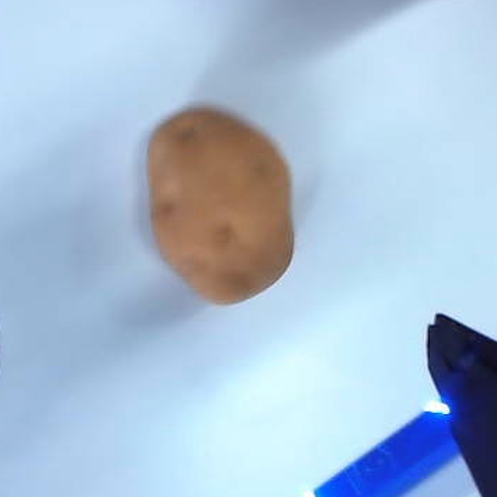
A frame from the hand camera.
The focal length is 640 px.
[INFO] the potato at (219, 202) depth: 26 cm
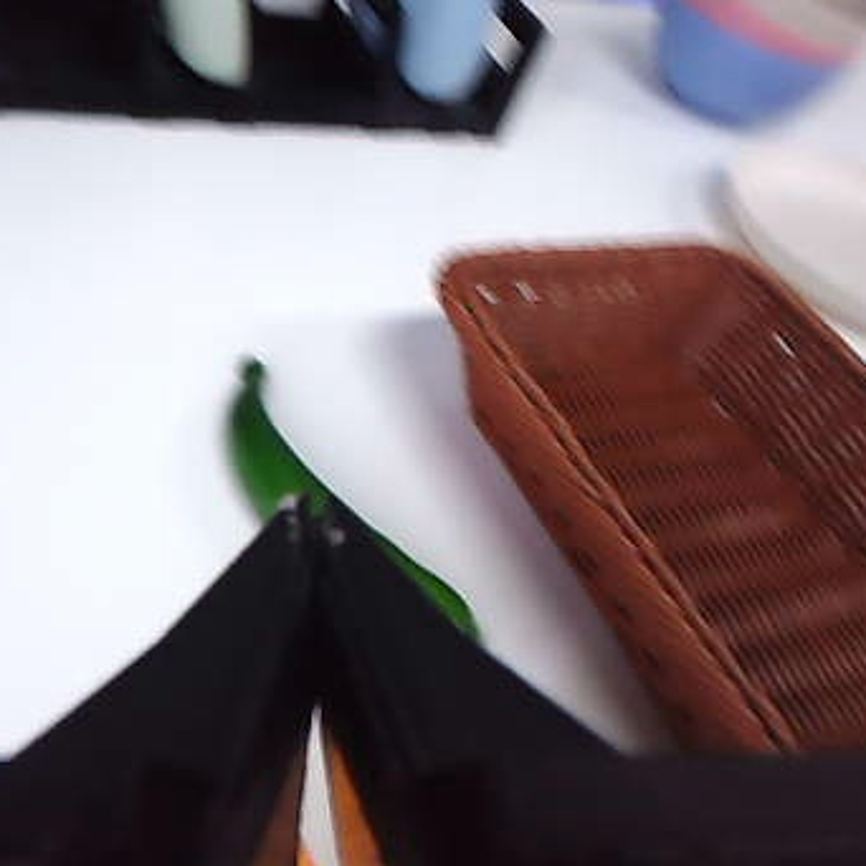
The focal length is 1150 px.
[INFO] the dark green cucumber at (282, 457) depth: 43 cm
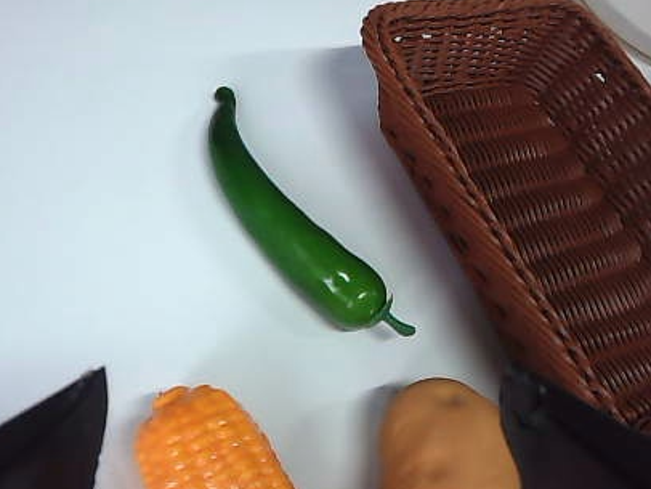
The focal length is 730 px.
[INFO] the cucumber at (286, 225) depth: 36 cm
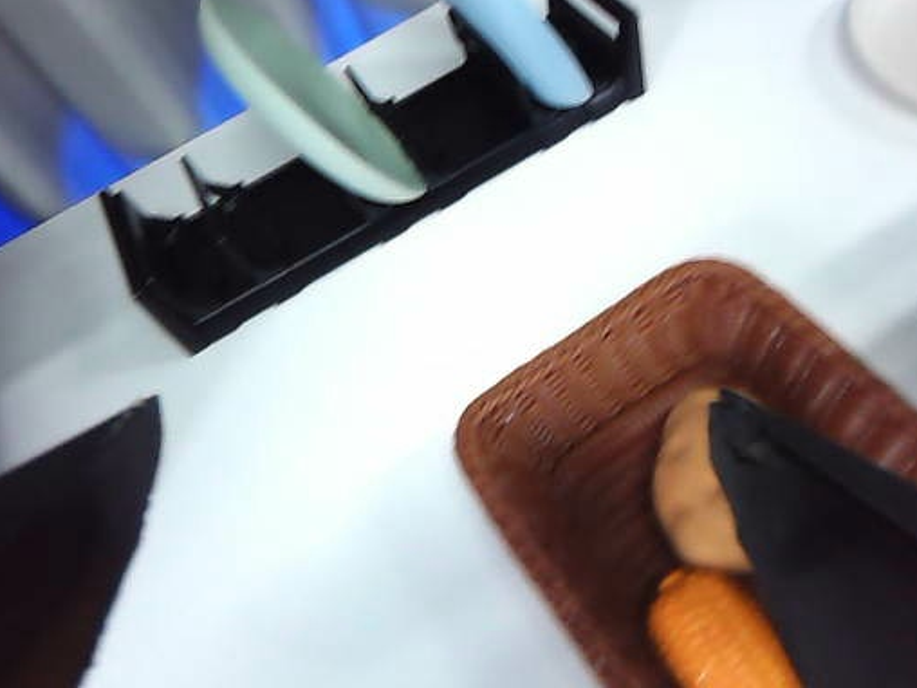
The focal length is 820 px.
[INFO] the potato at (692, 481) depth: 40 cm
